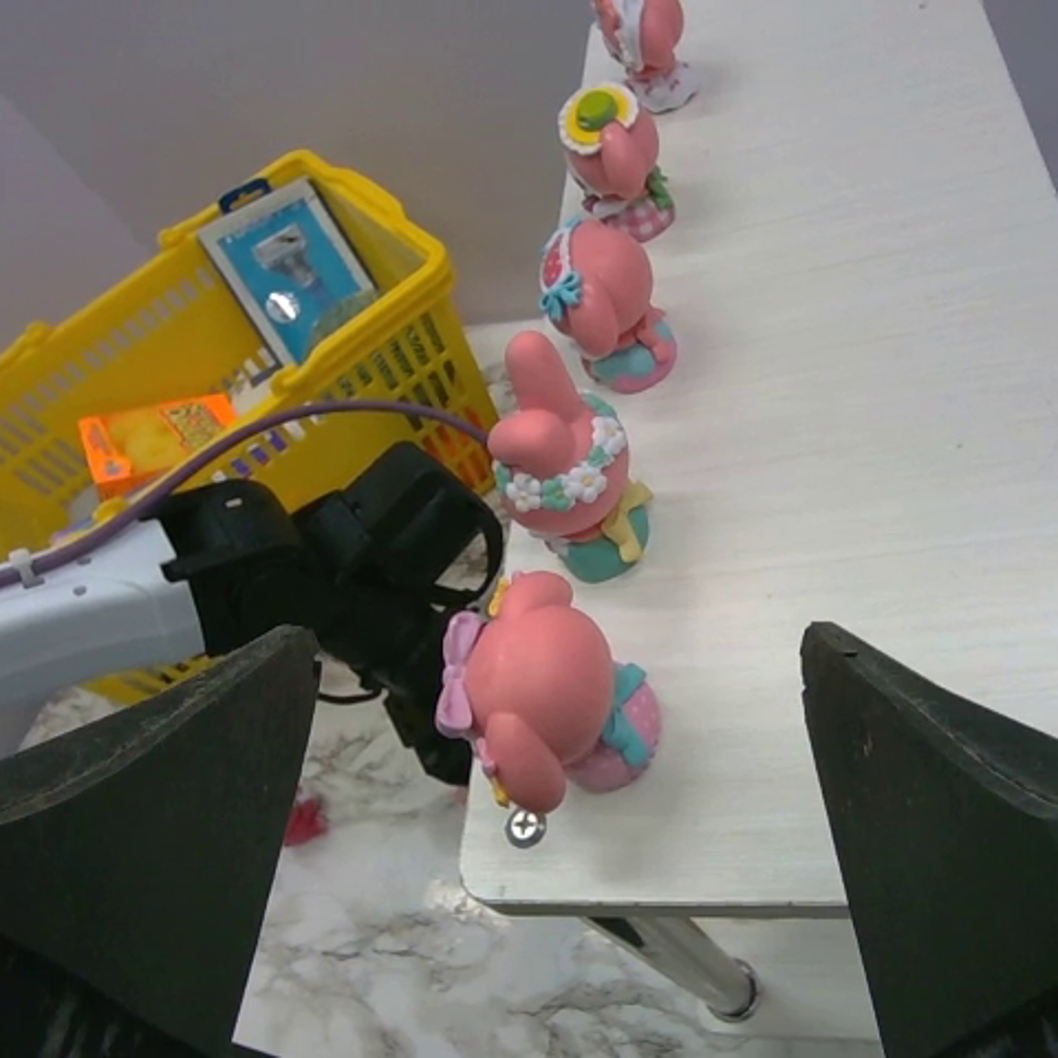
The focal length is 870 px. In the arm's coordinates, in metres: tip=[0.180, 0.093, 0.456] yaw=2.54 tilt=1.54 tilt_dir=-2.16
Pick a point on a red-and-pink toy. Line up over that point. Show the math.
Red-and-pink toy: pixel (536, 693)
Spot straight below the gripper: (694, 835)
Gap right in the image ≈ -0.022 m
Gap up in the image ≈ 0.019 m
Image right, in the arm's axes = (cos(yaw), sin(yaw)) = (cos(2.54), sin(2.54)) = (-0.824, 0.566)
Image up, in the arm's axes = (-sin(yaw), cos(yaw)) = (-0.566, -0.824)
Move = gap right × image right + gap up × image up = -0.022 × (-0.824, 0.566) + 0.019 × (-0.566, -0.824) = (0.007, -0.028) m
Target = tip + move = (0.180, 0.093) + (0.007, -0.028) = (0.187, 0.065) m
Distance to move = √(0.007² + (-0.028)²) = 0.029 m
Lined up before moving (within 0.02 m)? 0.029 ≥ 0.02, so no
